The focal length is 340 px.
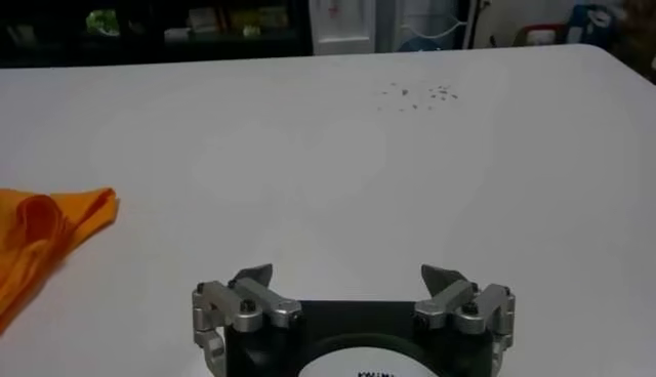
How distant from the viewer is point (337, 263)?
0.28 metres

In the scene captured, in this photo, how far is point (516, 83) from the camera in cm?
48.5

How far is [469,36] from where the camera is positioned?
1.63 m

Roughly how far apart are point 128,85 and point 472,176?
22.45 inches

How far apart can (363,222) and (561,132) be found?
0.27 m

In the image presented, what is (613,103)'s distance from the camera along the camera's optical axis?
0.43 m

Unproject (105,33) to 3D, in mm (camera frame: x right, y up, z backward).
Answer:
(-1142, 788, -1676)

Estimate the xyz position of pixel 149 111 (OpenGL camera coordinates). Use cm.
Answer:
(-27.5, 11.8, -50.2)

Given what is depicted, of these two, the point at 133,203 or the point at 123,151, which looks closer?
the point at 133,203

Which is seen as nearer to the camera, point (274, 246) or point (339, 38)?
point (274, 246)

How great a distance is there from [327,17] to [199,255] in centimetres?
149.7

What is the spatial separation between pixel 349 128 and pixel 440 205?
0.16 m

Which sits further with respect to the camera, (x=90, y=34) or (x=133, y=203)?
(x=90, y=34)

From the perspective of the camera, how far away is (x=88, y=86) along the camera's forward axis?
583mm

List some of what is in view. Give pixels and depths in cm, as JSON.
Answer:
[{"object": "shirt", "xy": [46, 231], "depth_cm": 30.3}, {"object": "bare table", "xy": [338, 154], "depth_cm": 39.3}]

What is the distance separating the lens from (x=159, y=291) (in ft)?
0.91

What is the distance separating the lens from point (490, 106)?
0.45 meters

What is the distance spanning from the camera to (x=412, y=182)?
13.75 inches
